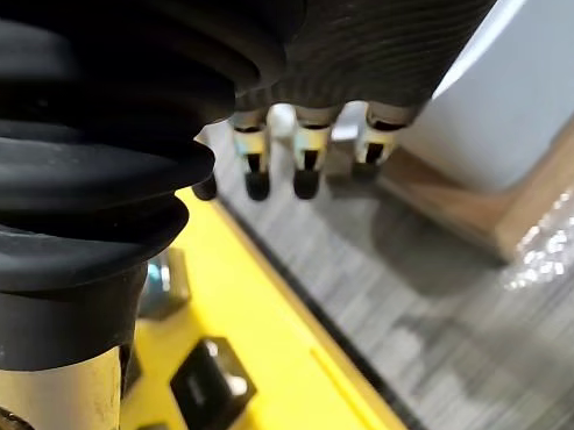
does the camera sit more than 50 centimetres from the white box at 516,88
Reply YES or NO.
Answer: NO
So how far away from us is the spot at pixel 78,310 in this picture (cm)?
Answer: 6.1
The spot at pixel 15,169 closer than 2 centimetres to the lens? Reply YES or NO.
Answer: NO
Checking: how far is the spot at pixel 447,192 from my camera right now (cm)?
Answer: 42.3
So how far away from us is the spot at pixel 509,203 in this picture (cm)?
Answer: 43.3
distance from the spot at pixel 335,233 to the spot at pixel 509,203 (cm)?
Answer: 28.7
